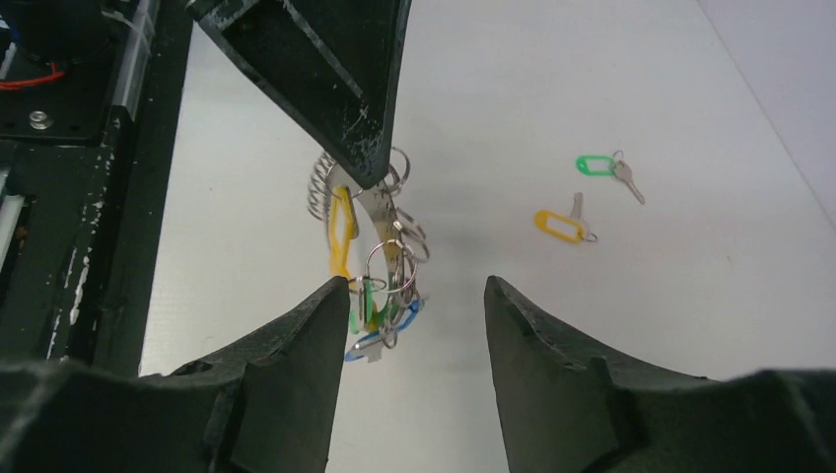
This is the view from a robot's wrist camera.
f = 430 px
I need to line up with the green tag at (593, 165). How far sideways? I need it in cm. 18.6 cm right
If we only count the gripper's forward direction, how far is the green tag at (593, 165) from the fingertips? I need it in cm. Roughly 25.9 cm
